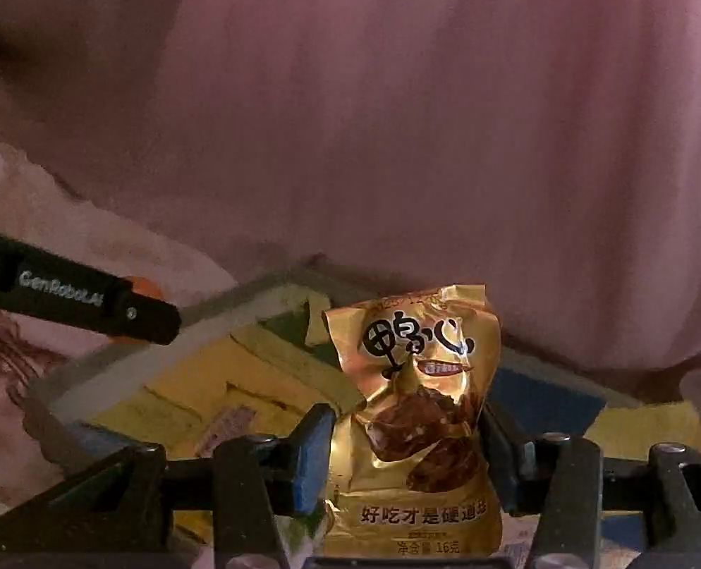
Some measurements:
In camera coordinates, point x=144, y=159 has a depth of 66.4 centimeters.
The z-distance from the camera to point x=506, y=320 is 45.2 centimeters.
Between point x=462, y=440 and point x=592, y=355, the object deeper in the scene is point x=592, y=355.
Checking point x=670, y=5 against point x=606, y=352, the farther from the camera turns out to be point x=606, y=352.
